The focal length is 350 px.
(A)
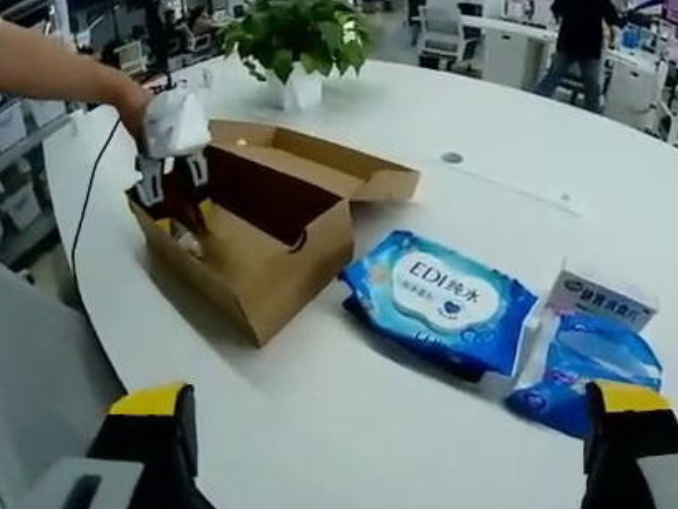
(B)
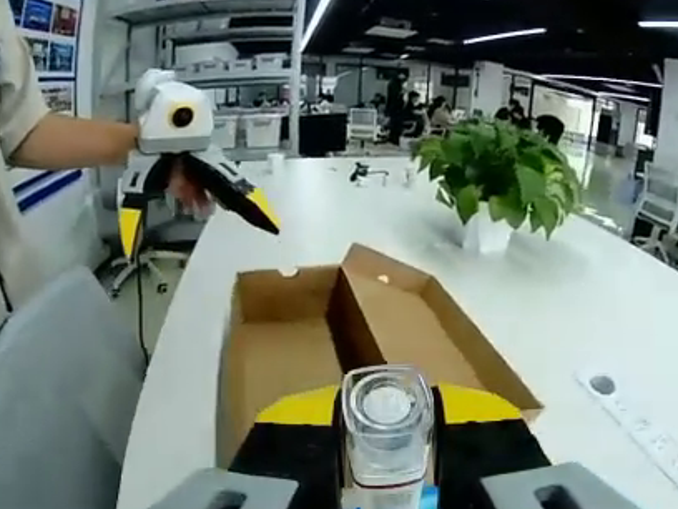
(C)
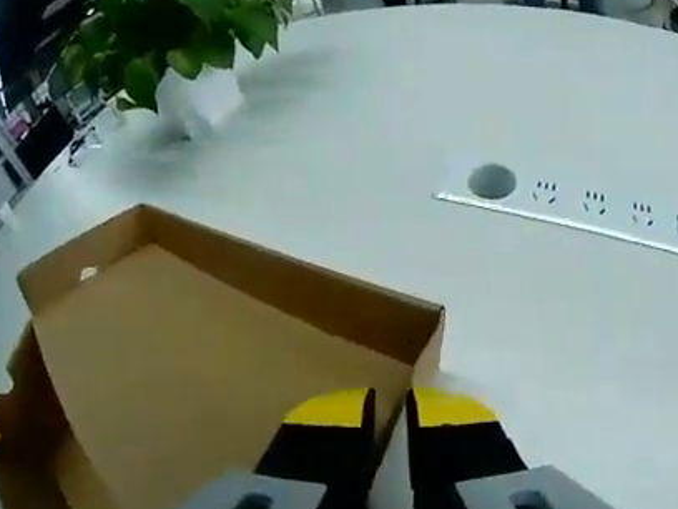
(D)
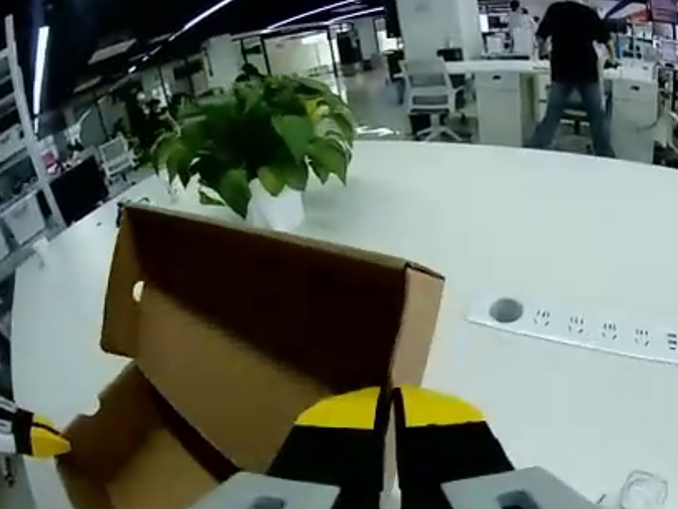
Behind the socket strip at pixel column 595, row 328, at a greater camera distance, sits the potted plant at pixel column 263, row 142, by 22.3 cm.
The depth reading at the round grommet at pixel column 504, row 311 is 37.3 cm.
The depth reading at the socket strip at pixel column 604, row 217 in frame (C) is 20.4 cm.
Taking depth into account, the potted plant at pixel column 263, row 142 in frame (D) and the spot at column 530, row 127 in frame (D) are 292.8 cm apart.
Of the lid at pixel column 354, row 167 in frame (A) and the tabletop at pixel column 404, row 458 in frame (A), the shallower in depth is the tabletop.
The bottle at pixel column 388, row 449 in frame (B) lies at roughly 9.3 cm from the camera.
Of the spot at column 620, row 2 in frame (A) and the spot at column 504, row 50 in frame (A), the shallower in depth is the spot at column 504, row 50 in frame (A).
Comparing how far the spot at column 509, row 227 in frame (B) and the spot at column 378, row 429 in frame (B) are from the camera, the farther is the spot at column 509, row 227 in frame (B).
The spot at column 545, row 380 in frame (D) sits 28.2 cm from the camera.
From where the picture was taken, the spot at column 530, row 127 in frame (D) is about 262.6 cm away.
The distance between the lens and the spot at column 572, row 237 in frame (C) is 20.6 cm.
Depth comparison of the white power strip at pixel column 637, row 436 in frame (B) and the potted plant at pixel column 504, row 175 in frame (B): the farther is the potted plant.
